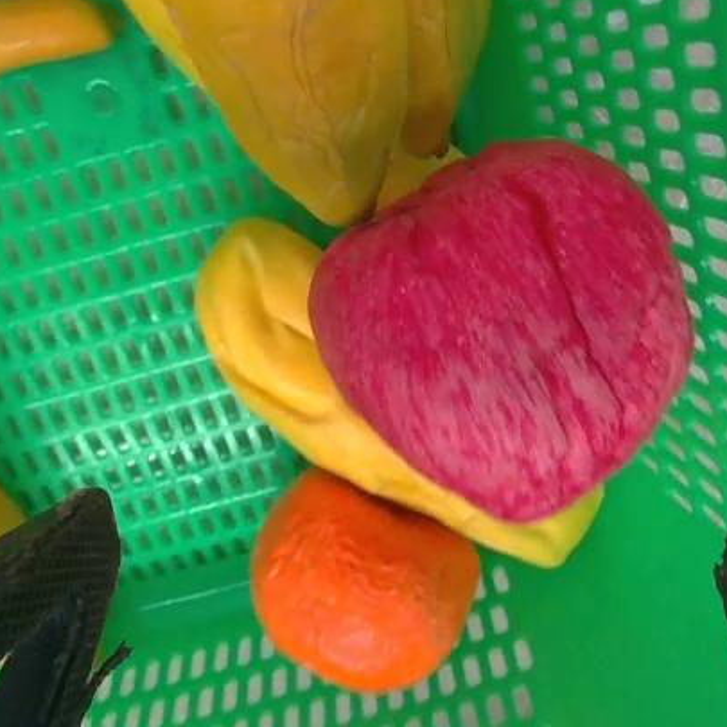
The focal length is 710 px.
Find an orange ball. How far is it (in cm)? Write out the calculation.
Location: (359, 586)
Edges: (256, 545), (458, 635)
Span in the image = √((458 - 256)² + (635 - 545)²) = 221 px
True span ≈ 5.4 cm
Distance from the camera = focal length · true span / span in the image = 710 · 5.4 / 221 = 17.3 cm
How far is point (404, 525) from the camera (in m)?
0.172
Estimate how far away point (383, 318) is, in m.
0.110
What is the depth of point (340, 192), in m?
0.120
